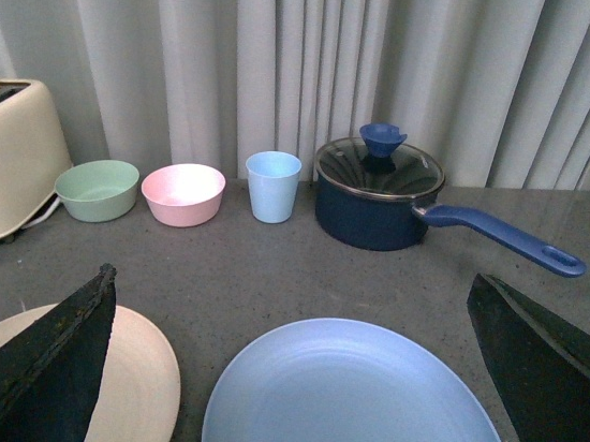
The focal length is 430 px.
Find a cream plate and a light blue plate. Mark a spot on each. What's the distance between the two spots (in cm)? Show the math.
Cream plate: pixel (137, 407), depth ≈ 35.1 cm
Light blue plate: pixel (340, 380), depth ≈ 38.2 cm
Gap in the image plane ≈ 17.4 cm
Depth gap = 38.2 − 35.1 = 3.1 cm
Total distance = √(gap in the image plane² + depth gap²) = √(17.4² + 3.1²) = 17.7 cm
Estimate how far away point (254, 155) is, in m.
0.685
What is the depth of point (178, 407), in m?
0.338
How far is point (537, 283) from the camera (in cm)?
50.2
